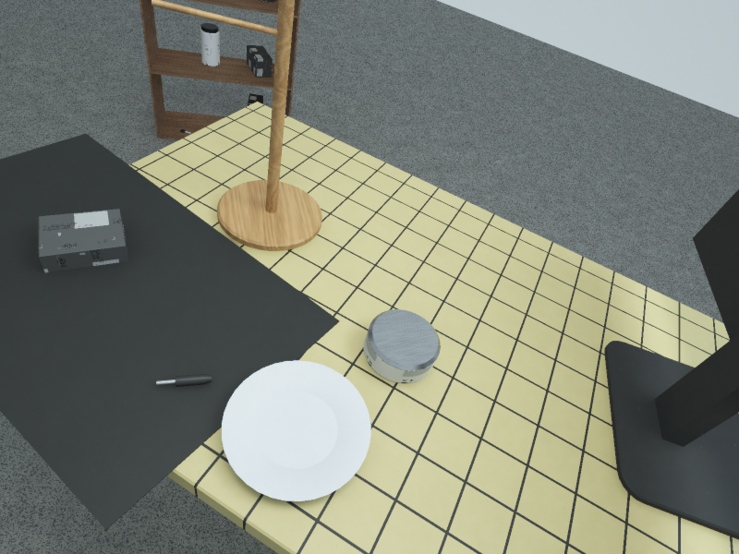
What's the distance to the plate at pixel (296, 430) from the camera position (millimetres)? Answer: approx. 454 millimeters
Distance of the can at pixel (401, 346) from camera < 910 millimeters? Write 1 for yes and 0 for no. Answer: 1
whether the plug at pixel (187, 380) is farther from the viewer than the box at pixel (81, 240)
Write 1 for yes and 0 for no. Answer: 0
